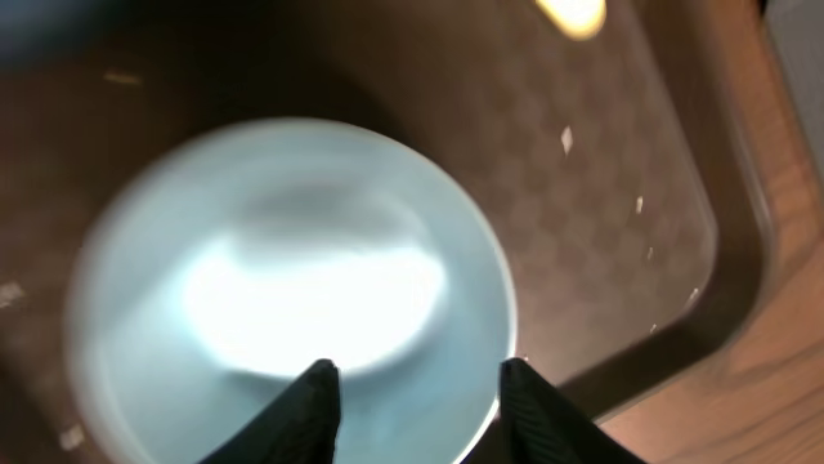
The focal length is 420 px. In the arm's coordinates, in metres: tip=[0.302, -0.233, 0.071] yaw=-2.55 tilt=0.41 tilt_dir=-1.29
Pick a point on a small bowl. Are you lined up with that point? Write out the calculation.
Small bowl: at (296, 297)
Where the gripper would land: (389, 304)
Offset right in the picture ~ -0.036 m
Offset up in the picture ~ 0.004 m
Picture right, in the arm's axes = (cos(yaw), sin(yaw)) = (cos(-2.55), sin(-2.55)) = (-0.830, -0.558)
Picture up, in the arm's axes = (-sin(yaw), cos(yaw)) = (0.558, -0.830)
Move = offset right * picture right + offset up * picture up = -0.036 * (-0.830, -0.558) + 0.004 * (0.558, -0.830) = (0.032, 0.017) m
Target = tip + move = (0.302, -0.233) + (0.032, 0.017) = (0.334, -0.216) m
Distance to move = sqrt(0.032**2 + 0.017**2) = 0.036 m
Lined up (within 0.02 m)? 0.036 >= 0.02, so no
